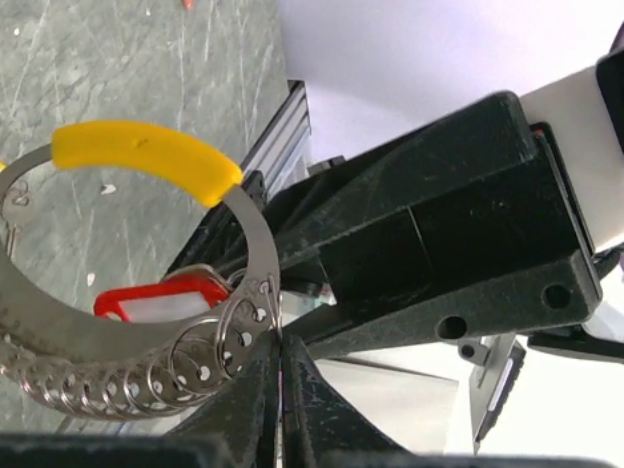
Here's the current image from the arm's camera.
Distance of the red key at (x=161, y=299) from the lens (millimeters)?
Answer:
~156 mm.
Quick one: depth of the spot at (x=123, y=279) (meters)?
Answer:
~0.43 m.
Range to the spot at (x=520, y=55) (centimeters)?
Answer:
~65 cm.
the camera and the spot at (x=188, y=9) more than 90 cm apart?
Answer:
No.
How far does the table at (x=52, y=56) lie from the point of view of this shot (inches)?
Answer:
~13 in.
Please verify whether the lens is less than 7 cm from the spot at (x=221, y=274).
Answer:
No.
